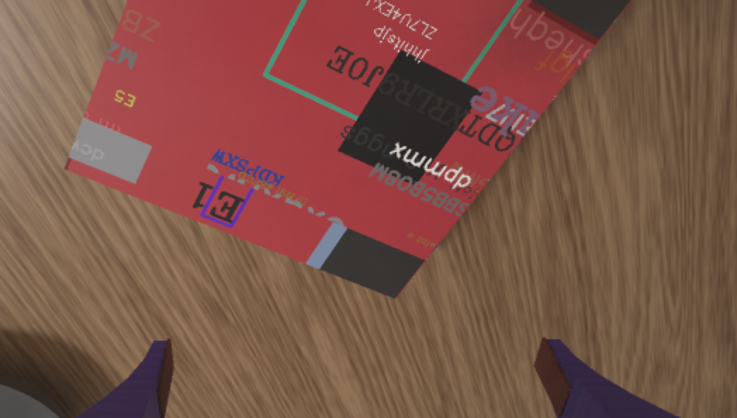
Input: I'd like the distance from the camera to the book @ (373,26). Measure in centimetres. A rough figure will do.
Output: In this image, the depth of the book @ (373,26) is roughly 20 centimetres.
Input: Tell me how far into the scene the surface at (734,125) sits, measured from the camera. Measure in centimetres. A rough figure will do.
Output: From where the picture was taken, the surface at (734,125) is about 28 centimetres away.
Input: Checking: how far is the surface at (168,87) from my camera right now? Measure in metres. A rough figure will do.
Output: From where the picture was taken, the surface at (168,87) is about 0.20 metres away.
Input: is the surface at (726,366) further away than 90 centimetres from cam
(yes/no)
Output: no
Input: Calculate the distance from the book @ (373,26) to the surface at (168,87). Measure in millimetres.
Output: Measured in 3D, the distance from the book @ (373,26) to the surface at (168,87) is 76 millimetres.
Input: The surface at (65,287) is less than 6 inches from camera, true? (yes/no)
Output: no
